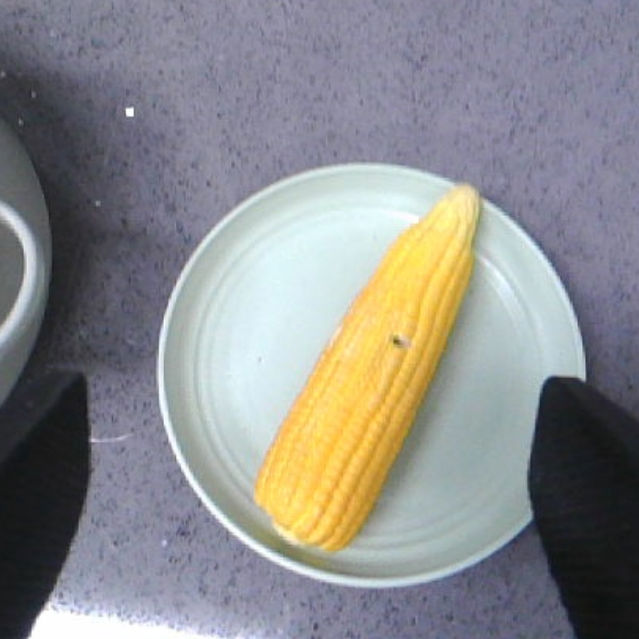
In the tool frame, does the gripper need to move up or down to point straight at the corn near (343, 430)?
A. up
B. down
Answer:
B
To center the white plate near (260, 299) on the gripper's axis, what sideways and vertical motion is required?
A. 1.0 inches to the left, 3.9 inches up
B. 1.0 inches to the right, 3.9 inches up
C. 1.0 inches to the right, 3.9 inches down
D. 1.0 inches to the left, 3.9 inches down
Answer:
D
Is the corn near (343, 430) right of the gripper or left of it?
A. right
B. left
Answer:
A
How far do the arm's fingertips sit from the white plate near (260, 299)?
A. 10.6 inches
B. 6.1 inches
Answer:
A
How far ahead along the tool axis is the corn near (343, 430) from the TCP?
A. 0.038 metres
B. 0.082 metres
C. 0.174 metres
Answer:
C
